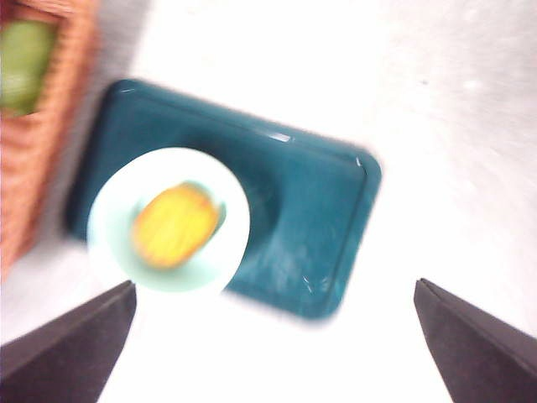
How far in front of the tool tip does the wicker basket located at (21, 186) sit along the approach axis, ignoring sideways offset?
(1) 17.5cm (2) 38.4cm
(1) 17.5cm

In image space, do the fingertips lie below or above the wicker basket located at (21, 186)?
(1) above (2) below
(2) below

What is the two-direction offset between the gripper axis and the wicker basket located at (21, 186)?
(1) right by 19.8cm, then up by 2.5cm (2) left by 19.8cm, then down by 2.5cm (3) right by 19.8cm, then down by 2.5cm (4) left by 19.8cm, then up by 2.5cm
(2) left by 19.8cm, then down by 2.5cm

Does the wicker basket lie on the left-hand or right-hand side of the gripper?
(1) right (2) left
(2) left

